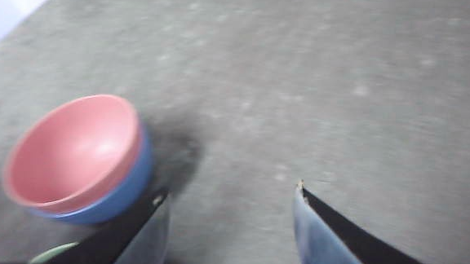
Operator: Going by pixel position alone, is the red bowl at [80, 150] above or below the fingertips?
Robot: Above
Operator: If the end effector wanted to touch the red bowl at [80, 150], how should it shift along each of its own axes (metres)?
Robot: Left by 0.190 metres, down by 0.126 metres, forward by 0.306 metres
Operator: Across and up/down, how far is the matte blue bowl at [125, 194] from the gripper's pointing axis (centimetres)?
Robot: Left by 10.8 centimetres, down by 12.9 centimetres
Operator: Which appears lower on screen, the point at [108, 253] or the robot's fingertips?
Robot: The point at [108, 253]
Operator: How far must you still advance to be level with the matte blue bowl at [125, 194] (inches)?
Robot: Approximately 8.2 inches
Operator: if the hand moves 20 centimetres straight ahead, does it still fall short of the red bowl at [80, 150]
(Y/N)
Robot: Y
